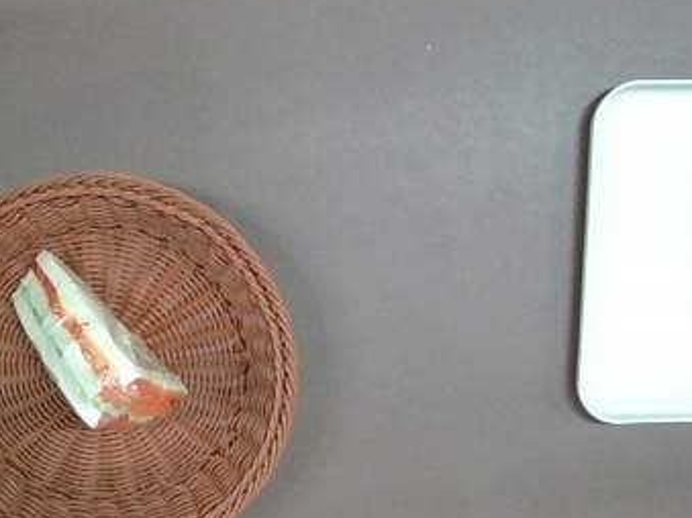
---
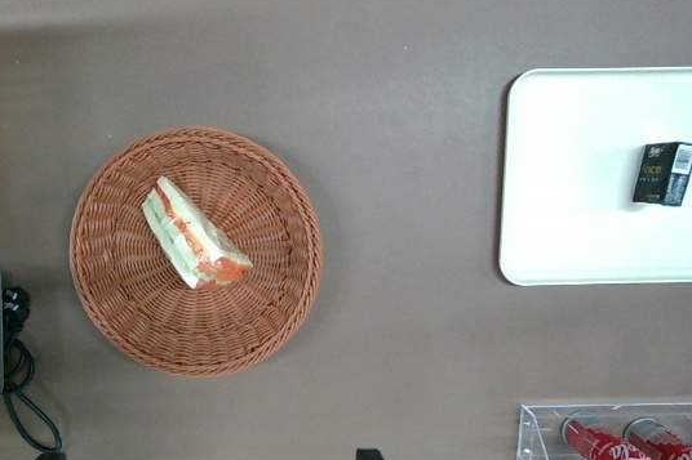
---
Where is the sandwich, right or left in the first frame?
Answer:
Left
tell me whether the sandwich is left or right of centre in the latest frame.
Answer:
Left
